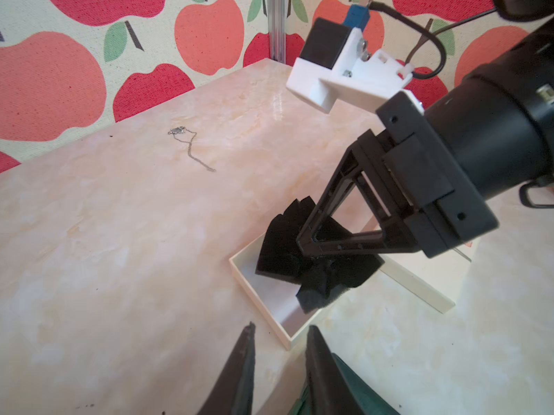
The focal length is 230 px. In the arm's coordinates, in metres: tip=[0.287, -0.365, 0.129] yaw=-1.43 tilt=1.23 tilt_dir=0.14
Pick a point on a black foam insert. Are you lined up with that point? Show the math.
Black foam insert: pixel (286, 251)
Spot straight below the gripper: (282, 382)
Gap right in the image ~ 0.004 m
Gap up in the image ~ 0.068 m
Image right, in the arm's axes = (cos(yaw), sin(yaw)) = (cos(-1.43), sin(-1.43)) = (0.140, -0.990)
Image up, in the arm's axes = (-sin(yaw), cos(yaw)) = (0.990, 0.140)
Move = gap right * image right + gap up * image up = 0.004 * (0.140, -0.990) + 0.068 * (0.990, 0.140) = (0.068, 0.006) m
New position = tip + move = (0.287, -0.365) + (0.068, 0.006) = (0.355, -0.359) m
Distance to move = sqrt(0.068**2 + 0.006**2) = 0.068 m
Lined up (within 0.02 m)? 0.068 >= 0.02, so no
